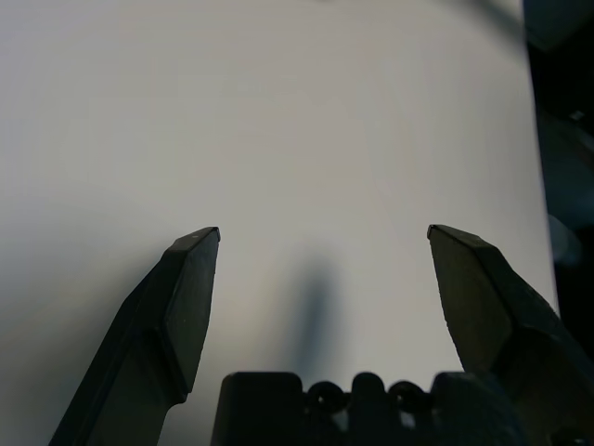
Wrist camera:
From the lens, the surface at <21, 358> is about 10.7 cm away.
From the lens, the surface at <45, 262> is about 12.0 cm away.
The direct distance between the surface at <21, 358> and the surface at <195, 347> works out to 5.8 cm.
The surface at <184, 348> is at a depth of 8.4 cm.
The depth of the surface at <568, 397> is 6.4 cm.
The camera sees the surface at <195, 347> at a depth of 9.2 cm.
